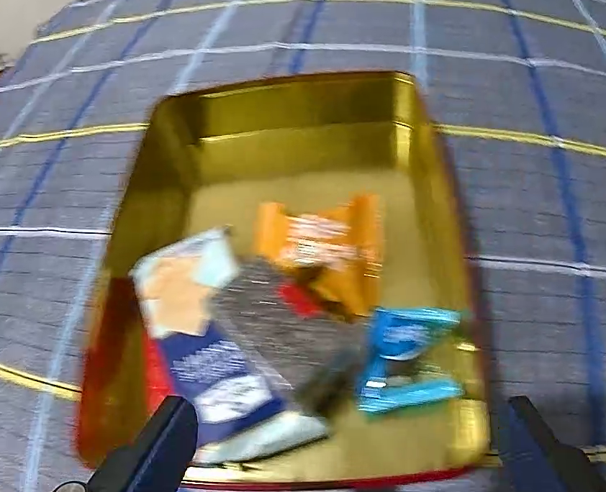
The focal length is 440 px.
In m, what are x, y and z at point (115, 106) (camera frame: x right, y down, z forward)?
(-0.178, -0.134, 0.378)

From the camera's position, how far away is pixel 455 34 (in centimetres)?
37.7

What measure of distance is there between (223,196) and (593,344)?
24.7 cm

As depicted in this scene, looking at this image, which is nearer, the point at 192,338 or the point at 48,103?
the point at 192,338

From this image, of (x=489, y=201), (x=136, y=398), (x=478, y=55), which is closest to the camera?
(x=136, y=398)

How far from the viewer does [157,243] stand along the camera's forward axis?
0.898ft

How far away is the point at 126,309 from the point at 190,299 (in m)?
0.044

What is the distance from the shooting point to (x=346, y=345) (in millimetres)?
182

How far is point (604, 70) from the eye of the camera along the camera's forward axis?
333 millimetres

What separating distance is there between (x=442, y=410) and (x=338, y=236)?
99mm

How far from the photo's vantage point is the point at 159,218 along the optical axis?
0.282m

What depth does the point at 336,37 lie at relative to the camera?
1.274 feet

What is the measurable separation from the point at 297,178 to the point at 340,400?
0.149 meters

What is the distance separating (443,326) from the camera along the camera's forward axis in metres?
0.204

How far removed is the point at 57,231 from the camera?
301 mm

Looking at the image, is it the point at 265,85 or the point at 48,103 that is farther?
the point at 48,103

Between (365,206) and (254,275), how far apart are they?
0.073m

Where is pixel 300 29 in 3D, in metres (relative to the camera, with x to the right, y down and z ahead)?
(-0.007, -0.216, 0.406)

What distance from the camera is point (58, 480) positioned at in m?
0.200

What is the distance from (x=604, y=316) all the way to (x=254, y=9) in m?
0.450

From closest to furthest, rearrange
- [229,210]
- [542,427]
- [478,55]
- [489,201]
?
[542,427] < [489,201] < [229,210] < [478,55]

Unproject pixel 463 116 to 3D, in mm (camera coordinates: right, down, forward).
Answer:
(118, -100, 309)
